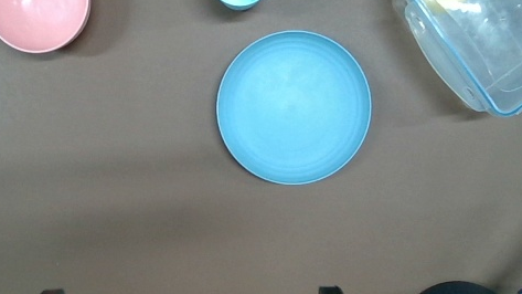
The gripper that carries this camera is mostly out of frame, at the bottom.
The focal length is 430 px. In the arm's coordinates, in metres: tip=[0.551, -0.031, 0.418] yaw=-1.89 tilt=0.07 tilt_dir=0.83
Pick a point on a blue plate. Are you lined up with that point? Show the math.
Blue plate: at (294, 105)
Spot straight below the gripper: (231, 155)
Gap right in the picture ≈ 0.083 m
Gap up in the picture ≈ 0.067 m
Picture right, in the arm's axes = (cos(yaw), sin(yaw)) = (cos(-1.89), sin(-1.89)) = (-0.314, -0.949)
Picture up, in the arm's axes = (-sin(yaw), cos(yaw)) = (0.949, -0.314)
Move = gap right * picture right + gap up * picture up = 0.083 * (-0.314, -0.949) + 0.067 * (0.949, -0.314) = (0.038, -0.100) m
New position = tip + move = (0.551, -0.031) + (0.038, -0.100) = (0.589, -0.131) m
Length of the move = sqrt(0.038^2 + (-0.100)^2) = 0.107 m
Lined up (within 0.02 m)? 0.107 >= 0.02, so no
